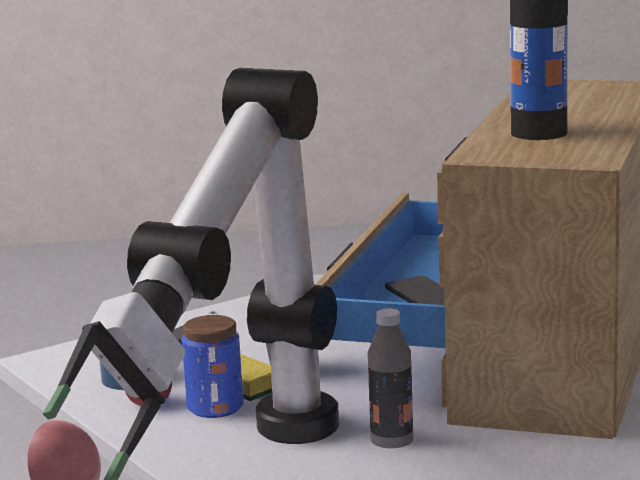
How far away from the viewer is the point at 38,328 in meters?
4.53

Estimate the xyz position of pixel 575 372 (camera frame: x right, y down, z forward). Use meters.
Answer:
(0.330, 0.171, 2.058)

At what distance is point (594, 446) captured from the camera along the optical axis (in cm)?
205.2

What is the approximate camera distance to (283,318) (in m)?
2.06

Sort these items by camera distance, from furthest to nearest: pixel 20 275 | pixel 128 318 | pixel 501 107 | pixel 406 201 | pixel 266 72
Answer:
pixel 20 275 > pixel 406 201 > pixel 501 107 > pixel 266 72 > pixel 128 318

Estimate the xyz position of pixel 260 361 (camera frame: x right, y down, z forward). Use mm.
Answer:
(-86, 175, 2301)

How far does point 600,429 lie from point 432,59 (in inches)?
127.94

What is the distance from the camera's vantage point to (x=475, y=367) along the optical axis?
6.887ft

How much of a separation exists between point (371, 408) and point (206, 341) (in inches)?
9.78

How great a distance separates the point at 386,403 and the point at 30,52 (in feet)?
10.92

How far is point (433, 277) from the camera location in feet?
7.87

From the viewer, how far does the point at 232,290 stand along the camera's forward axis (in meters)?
4.77

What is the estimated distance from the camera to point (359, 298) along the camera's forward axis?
2324 millimetres

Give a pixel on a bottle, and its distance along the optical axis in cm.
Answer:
(390, 383), 204.5 cm

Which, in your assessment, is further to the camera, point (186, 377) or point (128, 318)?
point (186, 377)

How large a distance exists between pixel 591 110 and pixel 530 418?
1.546 feet

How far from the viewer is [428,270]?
95.72 inches

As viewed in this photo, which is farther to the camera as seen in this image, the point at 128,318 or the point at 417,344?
the point at 417,344
